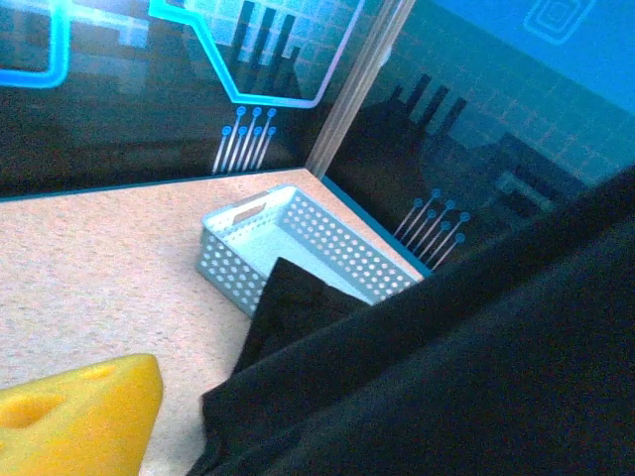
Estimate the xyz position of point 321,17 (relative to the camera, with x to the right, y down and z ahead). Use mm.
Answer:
(8, -375, 652)

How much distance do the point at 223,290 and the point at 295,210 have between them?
201mm

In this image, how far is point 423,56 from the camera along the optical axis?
729 millimetres

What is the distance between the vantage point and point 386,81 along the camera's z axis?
2.588 feet

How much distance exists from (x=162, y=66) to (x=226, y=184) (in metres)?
0.235

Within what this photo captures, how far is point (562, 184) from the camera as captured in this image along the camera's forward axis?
2.066 feet

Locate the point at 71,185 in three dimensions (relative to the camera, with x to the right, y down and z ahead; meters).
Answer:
(-0.353, -0.074, 0.550)

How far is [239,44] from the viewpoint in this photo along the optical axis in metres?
0.579

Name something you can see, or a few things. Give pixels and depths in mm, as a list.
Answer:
- light grey perforated tray (288, 233): 666 mm

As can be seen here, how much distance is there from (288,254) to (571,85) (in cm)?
51.6

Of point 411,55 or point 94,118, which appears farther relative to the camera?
point 411,55

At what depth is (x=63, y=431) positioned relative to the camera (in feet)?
0.201

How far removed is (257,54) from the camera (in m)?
0.614

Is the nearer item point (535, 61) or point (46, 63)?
point (46, 63)

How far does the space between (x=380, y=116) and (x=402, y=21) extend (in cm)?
18.0

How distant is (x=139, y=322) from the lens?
1.415 ft

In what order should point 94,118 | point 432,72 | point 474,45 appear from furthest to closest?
point 432,72 → point 474,45 → point 94,118

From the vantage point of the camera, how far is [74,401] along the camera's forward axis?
6.8cm
